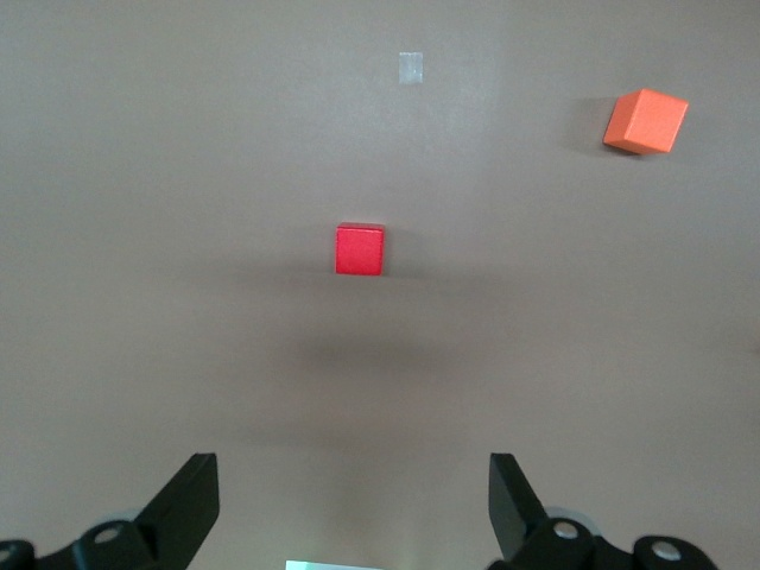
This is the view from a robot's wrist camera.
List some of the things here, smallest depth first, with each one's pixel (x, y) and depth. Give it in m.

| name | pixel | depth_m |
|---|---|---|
| orange cube | [643, 121] | 0.443 |
| red cube | [359, 246] | 0.474 |

